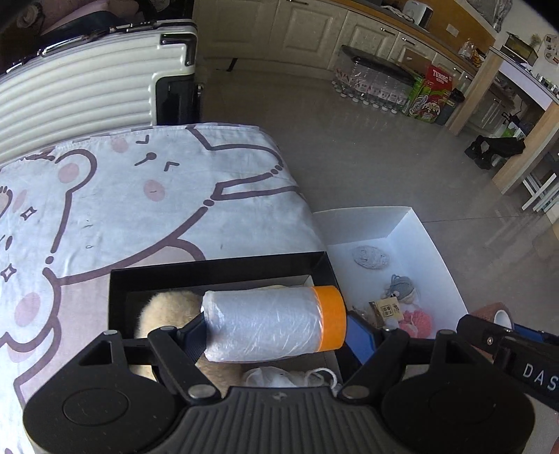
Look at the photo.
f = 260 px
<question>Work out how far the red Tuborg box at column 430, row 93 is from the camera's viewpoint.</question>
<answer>106.6 cm</answer>
